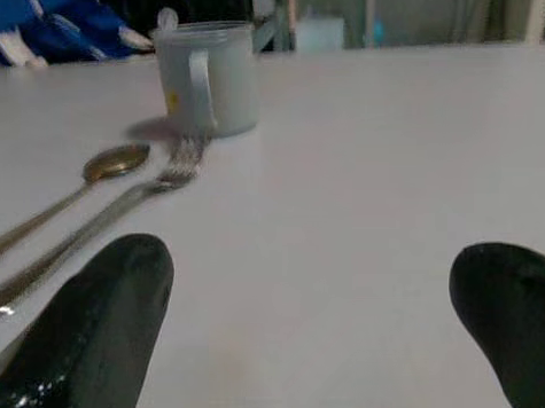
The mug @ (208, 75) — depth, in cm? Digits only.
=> 35.2
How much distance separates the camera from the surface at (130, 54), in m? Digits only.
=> 0.885
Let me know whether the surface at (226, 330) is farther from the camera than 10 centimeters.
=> Yes
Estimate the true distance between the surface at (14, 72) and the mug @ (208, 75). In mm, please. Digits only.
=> 579
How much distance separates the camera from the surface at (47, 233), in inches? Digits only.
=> 9.8
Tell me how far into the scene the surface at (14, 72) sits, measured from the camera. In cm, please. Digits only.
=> 77.6
